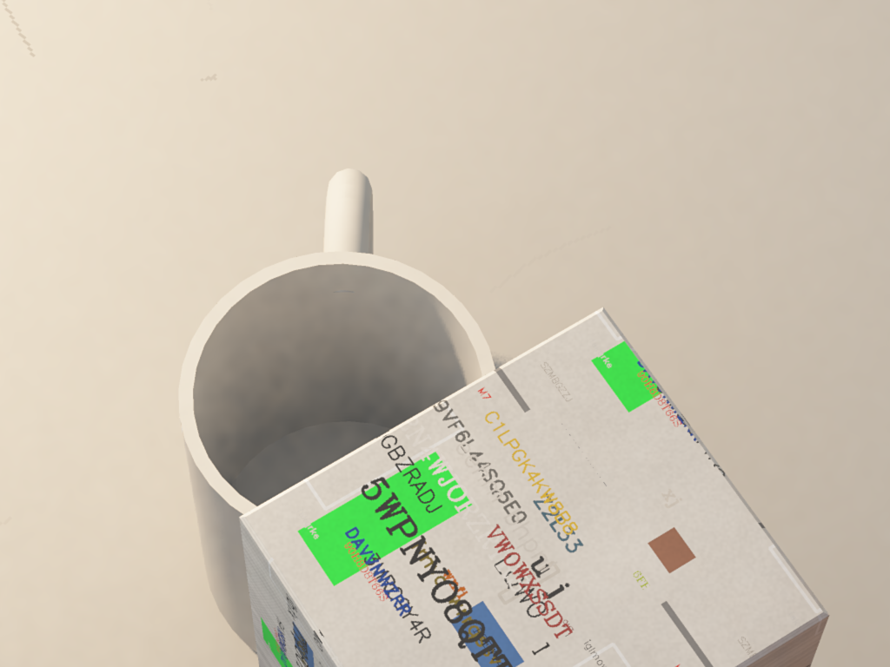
> The spot at (34, 47): how much farther than the spot at (615, 407)? (Unit: inches)
10.2 inches
> Of the spot at (184, 39) and the spot at (232, 544), which one is farther from the camera?
the spot at (184, 39)
> Tell me how far into the scene the spot at (198, 323) sits, measured from the camera. (Unit: inches)
28.5 inches
> Estimate the camera's range to the spot at (251, 62). (Unit: inches)
29.8 inches
> Estimate depth: the spot at (209, 532). (Unit: inches)
25.4 inches
> How distant is the spot at (209, 532) from the spot at (198, 323)? (Unit: inches)
3.6 inches
> Between the spot at (34, 47) and the spot at (232, 544), what's the distance? (Unit: inches)
7.2 inches
